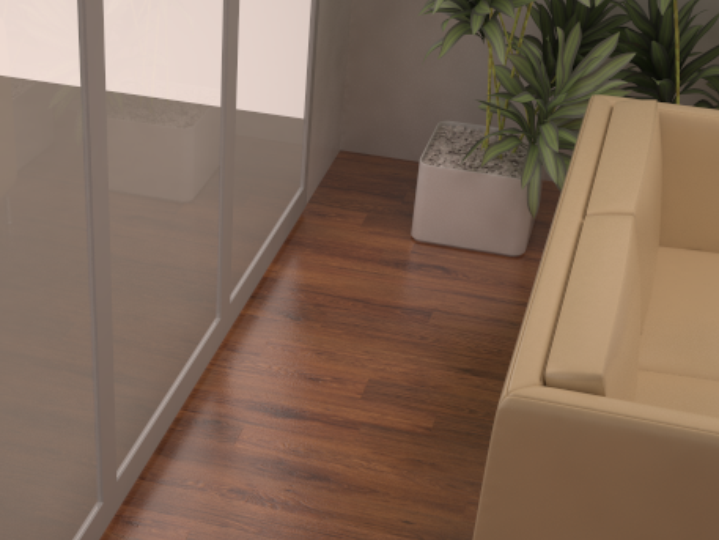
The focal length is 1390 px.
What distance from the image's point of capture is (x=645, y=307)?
3.99 metres

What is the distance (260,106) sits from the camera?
4.56m

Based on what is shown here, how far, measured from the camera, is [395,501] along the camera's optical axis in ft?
12.9

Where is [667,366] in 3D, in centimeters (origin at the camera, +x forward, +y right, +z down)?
(392, 83, 27)

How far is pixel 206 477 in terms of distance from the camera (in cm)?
395

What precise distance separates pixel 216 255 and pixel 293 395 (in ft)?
1.64

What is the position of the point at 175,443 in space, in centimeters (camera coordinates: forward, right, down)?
(409, -54, 51)

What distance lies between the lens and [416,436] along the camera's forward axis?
4.22 metres

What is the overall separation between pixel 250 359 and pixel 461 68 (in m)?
1.77

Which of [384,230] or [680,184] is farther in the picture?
[384,230]

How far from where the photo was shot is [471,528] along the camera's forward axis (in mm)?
3852

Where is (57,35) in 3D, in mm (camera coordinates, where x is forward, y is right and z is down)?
(2876, -617, -477)

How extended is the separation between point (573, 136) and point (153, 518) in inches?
82.0

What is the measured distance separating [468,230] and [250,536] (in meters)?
1.87

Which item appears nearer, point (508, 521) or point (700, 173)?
point (508, 521)

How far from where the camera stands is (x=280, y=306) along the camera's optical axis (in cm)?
484

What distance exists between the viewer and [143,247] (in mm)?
3638

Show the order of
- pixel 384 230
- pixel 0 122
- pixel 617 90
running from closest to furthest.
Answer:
pixel 0 122 → pixel 617 90 → pixel 384 230

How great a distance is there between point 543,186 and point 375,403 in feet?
5.80

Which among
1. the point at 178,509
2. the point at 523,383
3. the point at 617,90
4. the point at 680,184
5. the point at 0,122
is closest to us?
the point at 0,122

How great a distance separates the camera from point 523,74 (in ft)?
16.4

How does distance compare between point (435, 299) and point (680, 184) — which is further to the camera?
point (435, 299)

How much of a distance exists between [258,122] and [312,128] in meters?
0.84
